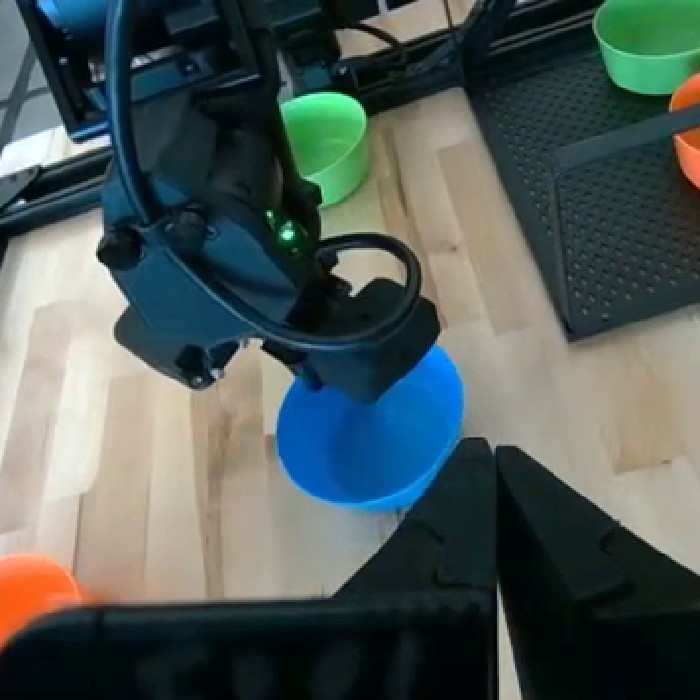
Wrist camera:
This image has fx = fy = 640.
- Is the target, the blue bowl at 378,425, left or right of where the fingers are?
- Left
- Would the gripper still be short of the blue bowl at 378,425 after advancing 41 centimetres in the direction it points? Write 1 for yes and 0 for no.
- 0
